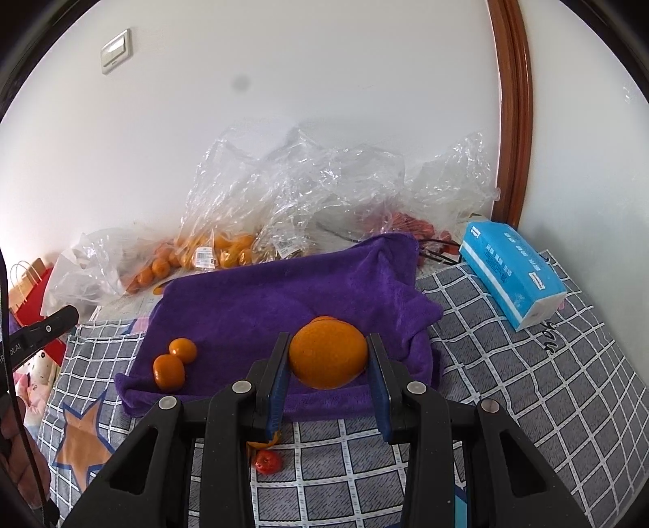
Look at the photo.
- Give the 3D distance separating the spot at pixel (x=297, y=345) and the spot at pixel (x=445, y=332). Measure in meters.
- 0.221 m
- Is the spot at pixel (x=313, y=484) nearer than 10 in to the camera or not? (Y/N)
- Y
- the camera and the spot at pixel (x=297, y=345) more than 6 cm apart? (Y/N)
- Y
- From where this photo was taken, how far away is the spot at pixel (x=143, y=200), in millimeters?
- 427 mm
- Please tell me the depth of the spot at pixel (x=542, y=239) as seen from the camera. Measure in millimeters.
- 389 mm
